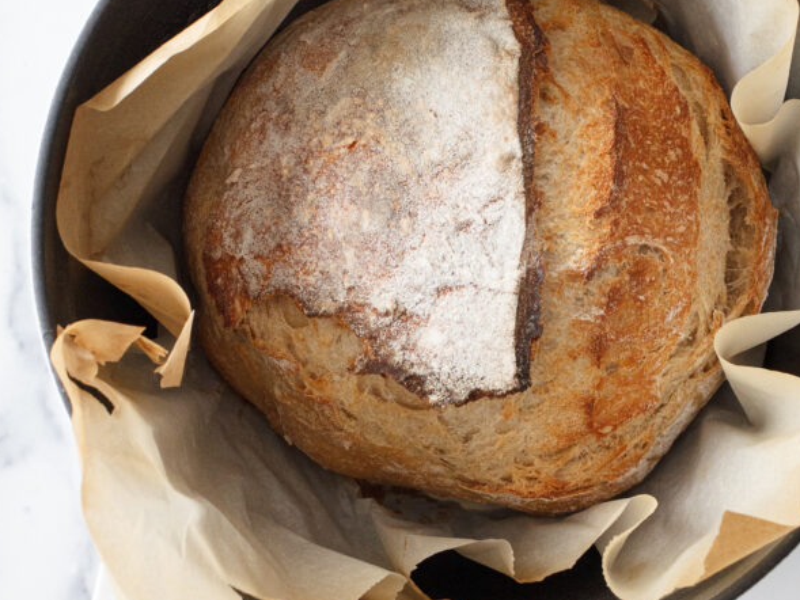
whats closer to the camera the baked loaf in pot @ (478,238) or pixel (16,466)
baked loaf in pot @ (478,238)
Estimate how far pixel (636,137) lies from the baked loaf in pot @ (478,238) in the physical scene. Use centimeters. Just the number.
5.6
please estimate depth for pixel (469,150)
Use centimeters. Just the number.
54.7
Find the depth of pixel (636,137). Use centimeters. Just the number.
55.3
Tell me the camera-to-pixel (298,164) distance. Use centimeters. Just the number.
56.0
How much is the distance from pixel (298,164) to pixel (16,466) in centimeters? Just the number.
19.2
